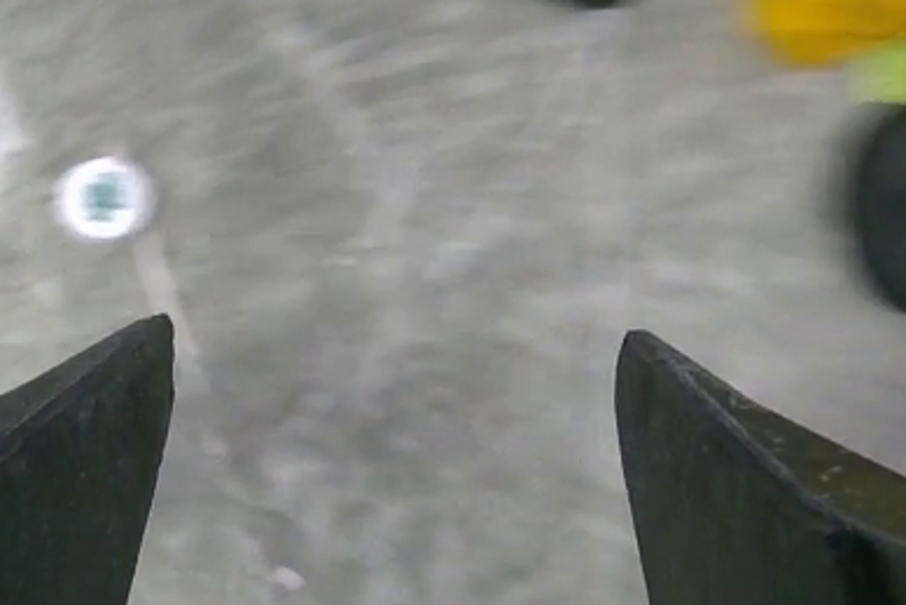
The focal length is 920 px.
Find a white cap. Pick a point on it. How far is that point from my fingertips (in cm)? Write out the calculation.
Where the fingertips would meet: pixel (394, 346), depth ~ 14.9 cm
White cap: pixel (103, 197), depth ~ 33.2 cm
Forward = object depth - fingertip depth = 33.2 - 14.9 = 18.3 cm
Right of the fingertips ~ -11.3 cm
Down from the fingertips ~ -3.2 cm
Total distance = sqrt(forward**2 + right**2 + down**2) = sqrt(18.3**2 + (-11.3)**2 + (-3.2)**2) = 21.7 cm
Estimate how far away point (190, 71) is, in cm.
35.3
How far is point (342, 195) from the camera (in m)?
0.37
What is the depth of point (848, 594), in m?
0.07
